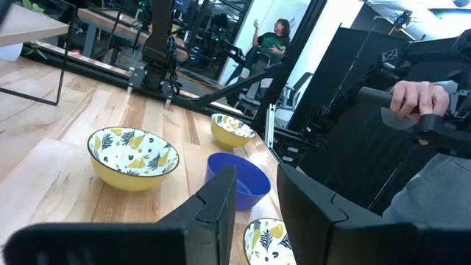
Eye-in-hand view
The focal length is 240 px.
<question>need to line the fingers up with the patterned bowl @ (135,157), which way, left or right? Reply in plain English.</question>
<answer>In the photo, the patterned bowl @ (135,157) is found to the left of the gripper.</answer>
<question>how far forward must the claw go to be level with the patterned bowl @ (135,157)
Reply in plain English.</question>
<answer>Moving straight along its axis, the tool tip reaches the level of the patterned bowl @ (135,157) after 252 mm.</answer>
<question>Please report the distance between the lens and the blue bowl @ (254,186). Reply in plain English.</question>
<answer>The blue bowl @ (254,186) has a depth from the camera of 461 mm.</answer>
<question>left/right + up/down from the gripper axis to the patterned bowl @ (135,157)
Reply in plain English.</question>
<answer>Aligning the claw with the patterned bowl @ (135,157) in the gripper frame takes 176 mm left and 110 mm down.</answer>
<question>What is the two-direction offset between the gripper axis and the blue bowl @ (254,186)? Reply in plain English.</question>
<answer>The in-plane displacement from the gripper axis to the blue bowl @ (254,186) amounts to 22 mm right and 196 mm down.</answer>
